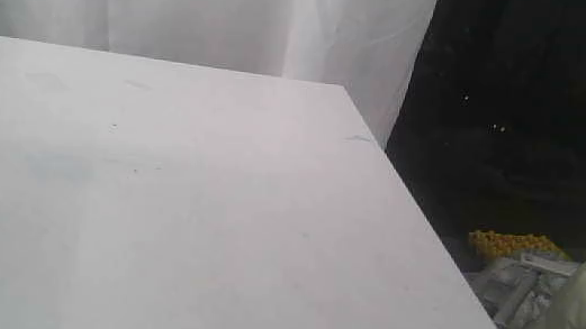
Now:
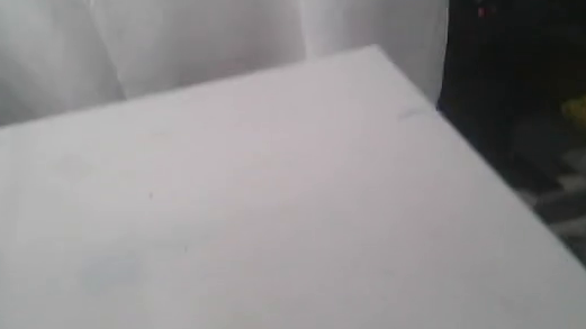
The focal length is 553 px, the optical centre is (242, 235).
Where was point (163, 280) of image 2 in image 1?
[108, 183]
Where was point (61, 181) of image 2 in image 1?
[30, 90]
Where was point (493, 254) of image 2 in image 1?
[397, 241]
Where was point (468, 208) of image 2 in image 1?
[386, 208]
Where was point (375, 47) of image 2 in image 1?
[341, 87]
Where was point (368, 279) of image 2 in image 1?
[291, 230]
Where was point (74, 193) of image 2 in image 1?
[40, 103]
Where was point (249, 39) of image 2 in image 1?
[237, 43]
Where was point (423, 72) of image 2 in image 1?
[372, 126]
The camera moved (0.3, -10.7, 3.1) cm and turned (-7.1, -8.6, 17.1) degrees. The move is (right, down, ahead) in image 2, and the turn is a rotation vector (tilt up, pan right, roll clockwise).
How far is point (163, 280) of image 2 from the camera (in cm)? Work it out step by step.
Match in image 1: (108, 183)
Lens distortion: small
Corrected for the turn = (108, 183) rotated by (7.1, 8.6, -17.1) degrees = (172, 145)
Disparity in y = 145 - 280 = -135 px
Pixels from centre = 145 - 235 = -90 px
Depth = (focal length * move down - pixels from centre * move ahead) / disparity = (553 * (-10.7) - (-90) * 3.1) / (-135) = (-5917.1 - (-279)) / (-135) = -5638.1 / (-135) = 41.8 cm
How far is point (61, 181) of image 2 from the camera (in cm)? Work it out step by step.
Match in image 1: (30, 90)
Lens distortion: small
Corrected for the turn = (30, 90) rotated by (7.1, 8.6, -17.1) degrees = (72, 81)
Disparity in y = 81 - 181 = -100 px
Pixels from centre = 81 - 235 = -154 px
Depth = (focal length * move down - pixels from centre * move ahead) / disparity = (553 * (-10.7) - (-154) * 3.1) / (-100) = (-5917.1 - (-477.4)) / (-100) = -5439.7 / (-100) = 54.4 cm
